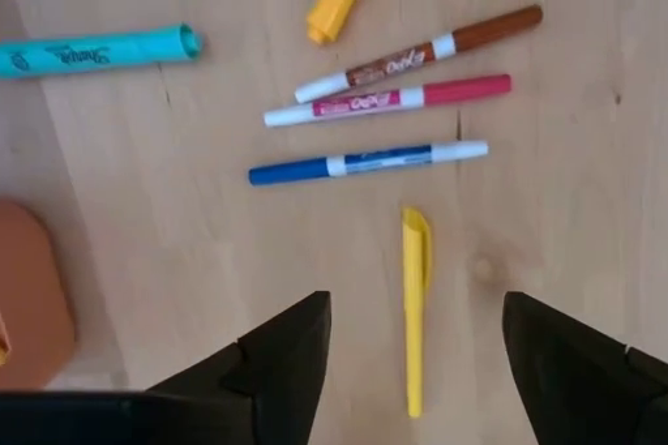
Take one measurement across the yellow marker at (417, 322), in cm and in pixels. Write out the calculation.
True size ≈ 12.6 cm
Opposite edges: (417, 210), (417, 416)
Apparent size = 416 - 210 = 206 px
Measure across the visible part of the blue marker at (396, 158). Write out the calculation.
True size ≈ 13.2 cm
Opposite edges: (249, 176), (487, 148)
Apparent size = √((487 - 249)² + (176 - 148)²) = 240 px
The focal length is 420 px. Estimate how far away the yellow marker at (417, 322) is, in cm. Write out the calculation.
Depth = focal length · true size / apparent size = 420 · 12.6 / 206 = 25.7 cm
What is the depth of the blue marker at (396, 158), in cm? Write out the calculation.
Depth = focal length · true size / apparent size = 420 · 13.2 / 240 = 23.1 cm
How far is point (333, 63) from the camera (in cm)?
23.0
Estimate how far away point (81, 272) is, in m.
0.265
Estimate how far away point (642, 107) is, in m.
0.223
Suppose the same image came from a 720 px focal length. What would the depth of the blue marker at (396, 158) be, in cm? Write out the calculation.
Depth = focal length · true size / apparent size = 720 · 13.2 / 240 = 39.6 cm
